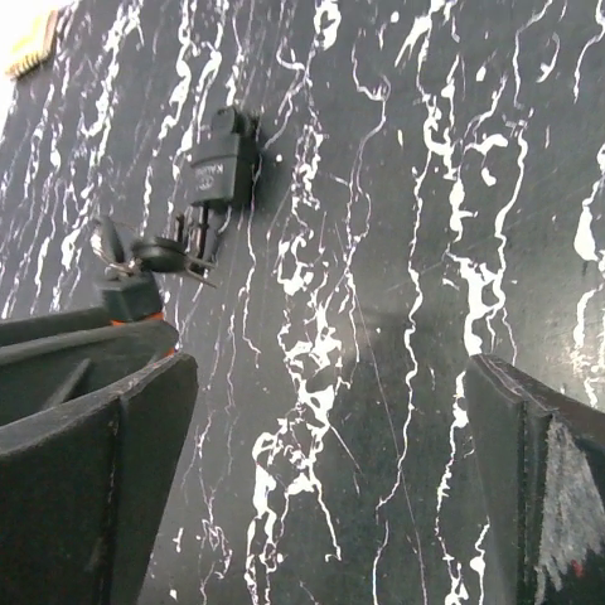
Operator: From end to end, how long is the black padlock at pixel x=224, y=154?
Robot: Roughly 79 millimetres.
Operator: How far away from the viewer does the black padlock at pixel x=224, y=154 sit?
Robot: I'd estimate 359 millimetres.
